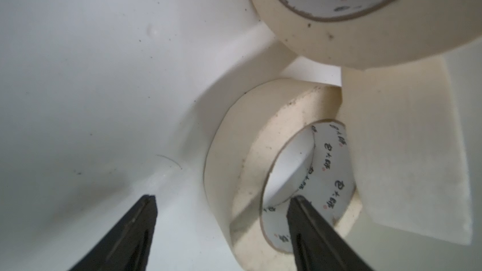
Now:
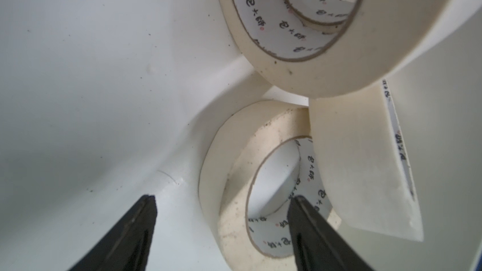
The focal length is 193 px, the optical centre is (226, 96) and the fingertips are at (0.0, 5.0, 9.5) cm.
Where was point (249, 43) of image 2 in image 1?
[273, 3]
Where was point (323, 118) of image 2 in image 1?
[362, 97]
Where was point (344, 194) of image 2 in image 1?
[381, 188]
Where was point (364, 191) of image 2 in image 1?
[409, 186]
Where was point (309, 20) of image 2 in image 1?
out of view
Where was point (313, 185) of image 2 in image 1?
[329, 175]
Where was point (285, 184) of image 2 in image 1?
[297, 173]
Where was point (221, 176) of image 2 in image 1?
[234, 162]
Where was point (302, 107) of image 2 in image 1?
[330, 85]
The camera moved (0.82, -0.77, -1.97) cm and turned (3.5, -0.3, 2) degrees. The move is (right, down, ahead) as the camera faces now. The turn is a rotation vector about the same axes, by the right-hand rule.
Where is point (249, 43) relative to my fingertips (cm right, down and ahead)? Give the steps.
Same point in image 1: (273, 3)
Lens distortion: small
With the camera's turn undone = (273, 3) rotated by (-3.5, 0.3, -2) degrees = (270, 15)
Shift in y = 15 - 43 = -28 px
Pixels from centre = 15 - 96 = -81 px
Depth = (focal length · move down - pixels from centre · move ahead) / shift = (193 · (-0.77) - (-81) · (-1.97)) / (-28) = (-148.61 - 159.57) / (-28) = -308.18 / (-28) = 11.0 cm
Right of the camera = (x - centre x) · depth / focal length = (249 - 226) · 11.0 / 193 = 1.3 cm
Down from the camera = (y - centre y) · depth / focal length = (43 - 96) · 11.0 / 193 = -3.0 cm
Offset = (right, down, depth) - fingertips = (1.3, -3.0, 11.0) - (0.0, 5.0, 9.5) = (1.3, -8.0, 1.5) cm
Would the fingertips close on that exact spot? no
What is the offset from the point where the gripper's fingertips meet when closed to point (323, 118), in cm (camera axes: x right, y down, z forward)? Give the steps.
Same point in image 1: (362, 97)
Lens distortion: small
With the camera's turn undone = (362, 97) rotated by (-3.5, 0.3, -2) degrees = (364, 104)
Shift in x = 364 - 323 = 41 px
Pixels from centre = 364 - 226 = 138 px
Depth = (focal length · move right - pixels from centre · move ahead) / shift = (193 · 0.82 - 138 · (-1.97)) / 41 = (158.26 - (-271.86)) / 41 = 430.12 / 41 = 10.5 cm
Right of the camera = (x - centre x) · depth / focal length = (323 - 226) · 10.5 / 193 = 5.3 cm
Down from the camera = (y - centre y) · depth / focal length = (118 - 96) · 10.5 / 193 = 1.2 cm
Offset = (right, down, depth) - fingertips = (5.3, 1.2, 10.5) - (0.0, 5.0, 9.5) = (5.3, -3.8, 1.0) cm
Would the fingertips close on that exact spot? no
